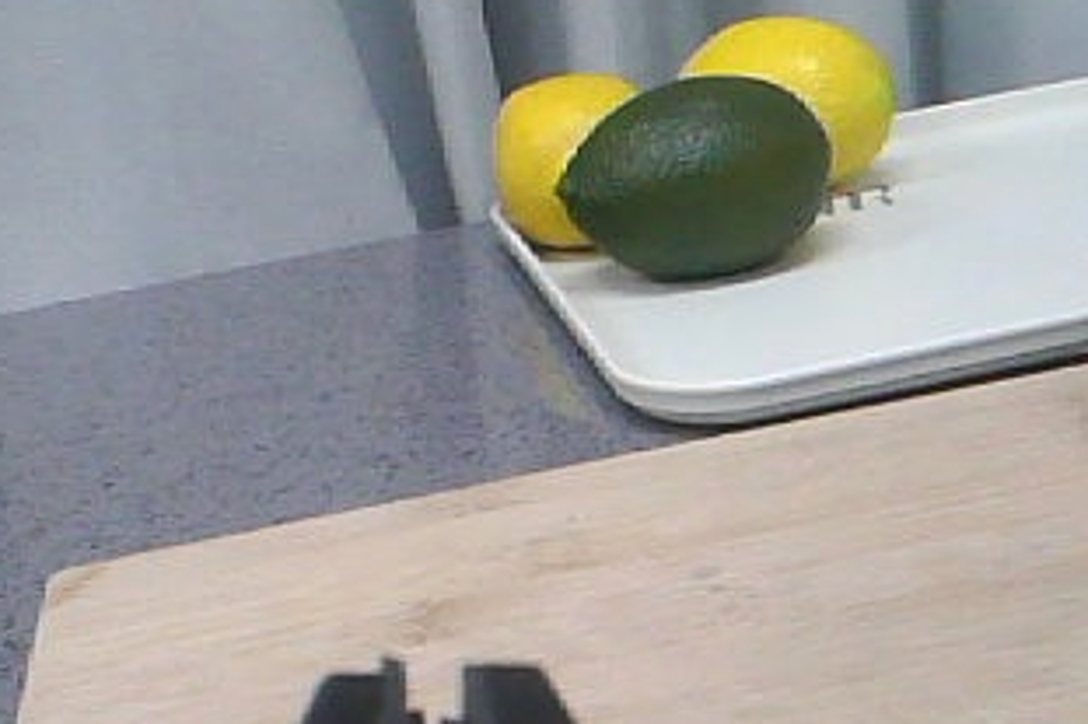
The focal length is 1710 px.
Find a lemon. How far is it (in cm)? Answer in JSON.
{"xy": [547, 117], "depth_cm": 59.6}
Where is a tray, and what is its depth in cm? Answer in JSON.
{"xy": [967, 264], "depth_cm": 53.0}
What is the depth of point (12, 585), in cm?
42.5
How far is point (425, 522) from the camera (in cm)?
37.6
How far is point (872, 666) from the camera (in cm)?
29.0
